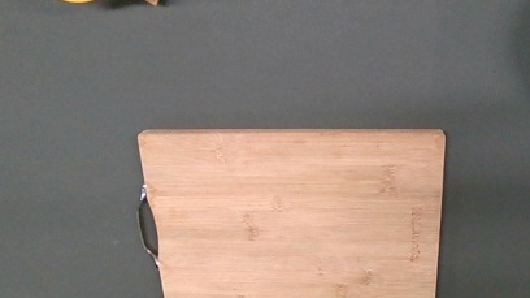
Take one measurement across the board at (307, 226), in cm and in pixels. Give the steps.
Actual size: about 32.6 cm
Edge pixels: (156, 226), (439, 226)
Size in the image = 439 - 156 = 283 px
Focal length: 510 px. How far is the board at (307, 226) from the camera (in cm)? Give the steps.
Distance = focal length * actual size / size in the image = 510 * 32.6 / 283 = 58.7 cm
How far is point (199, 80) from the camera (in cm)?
53.4
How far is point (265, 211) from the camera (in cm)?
56.8
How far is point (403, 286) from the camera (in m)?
0.590
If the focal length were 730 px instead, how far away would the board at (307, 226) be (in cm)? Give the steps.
Distance = focal length * actual size / size in the image = 730 * 32.6 / 283 = 84.1 cm
